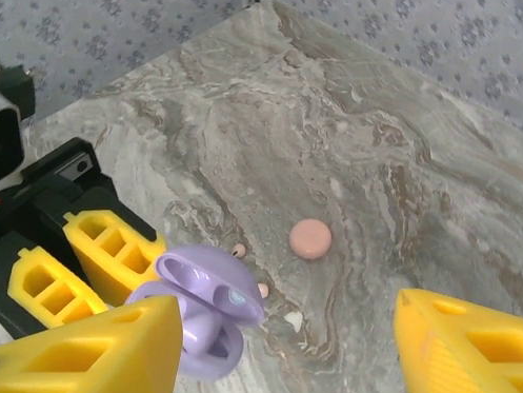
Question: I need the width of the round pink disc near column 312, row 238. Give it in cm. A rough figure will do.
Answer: 5 centimetres

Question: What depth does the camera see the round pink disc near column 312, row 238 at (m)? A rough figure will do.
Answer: 0.48 metres

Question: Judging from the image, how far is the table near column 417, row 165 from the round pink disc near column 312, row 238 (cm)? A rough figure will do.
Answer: 19 centimetres

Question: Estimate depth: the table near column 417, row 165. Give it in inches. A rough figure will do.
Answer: 22 inches

